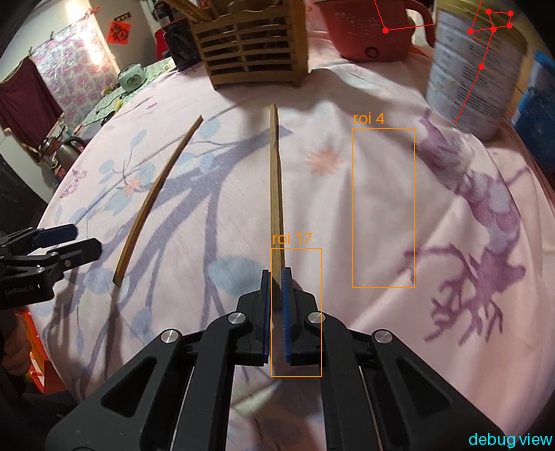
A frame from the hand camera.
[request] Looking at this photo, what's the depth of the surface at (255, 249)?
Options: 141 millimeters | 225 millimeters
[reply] 141 millimeters
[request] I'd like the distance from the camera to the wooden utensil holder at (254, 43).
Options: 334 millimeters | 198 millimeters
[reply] 198 millimeters
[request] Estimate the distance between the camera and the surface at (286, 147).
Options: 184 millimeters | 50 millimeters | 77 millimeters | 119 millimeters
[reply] 184 millimeters
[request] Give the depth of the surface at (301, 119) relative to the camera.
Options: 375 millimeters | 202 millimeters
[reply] 202 millimeters
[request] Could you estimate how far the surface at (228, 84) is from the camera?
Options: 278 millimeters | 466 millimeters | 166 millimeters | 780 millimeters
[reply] 278 millimeters
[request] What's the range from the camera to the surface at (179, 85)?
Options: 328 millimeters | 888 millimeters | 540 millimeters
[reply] 328 millimeters
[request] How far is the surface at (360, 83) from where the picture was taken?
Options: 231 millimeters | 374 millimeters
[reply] 231 millimeters
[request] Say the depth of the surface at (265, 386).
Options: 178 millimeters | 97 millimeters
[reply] 97 millimeters
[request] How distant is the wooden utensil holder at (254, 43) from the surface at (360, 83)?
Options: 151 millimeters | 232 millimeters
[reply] 151 millimeters
